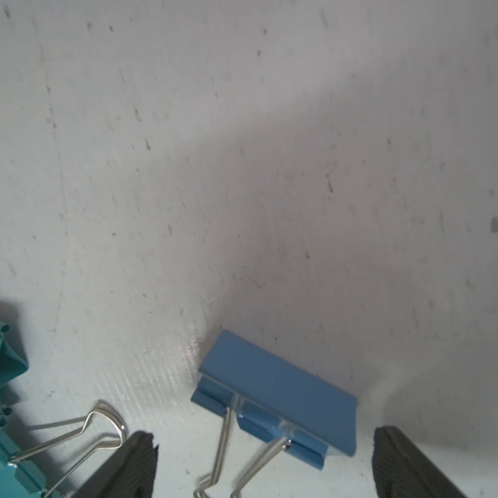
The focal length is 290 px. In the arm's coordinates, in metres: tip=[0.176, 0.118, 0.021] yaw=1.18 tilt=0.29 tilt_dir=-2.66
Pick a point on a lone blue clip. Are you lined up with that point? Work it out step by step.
Lone blue clip: pixel (281, 384)
Spot straight below the gripper: (253, 432)
Gap right in the picture ≈ 0.009 m
Gap up in the picture ≈ 0.018 m
Picture right, in the arm's axes = (cos(yaw), sin(yaw)) = (cos(1.18), sin(1.18)) = (0.381, 0.925)
Picture up, in the arm's axes = (-sin(yaw), cos(yaw)) = (-0.925, 0.381)
Move = gap right × picture right + gap up × picture up = 0.009 × (0.381, 0.925) + 0.018 × (-0.925, 0.381) = (-0.013, 0.015) m
Target = tip + move = (0.176, 0.118) + (-0.013, 0.015) = (0.163, 0.133) m
Distance to move = √((-0.013)² + 0.015²) = 0.01985 m
Lined up (within 0.02 m)? 0.01985 < 0.02, so yes
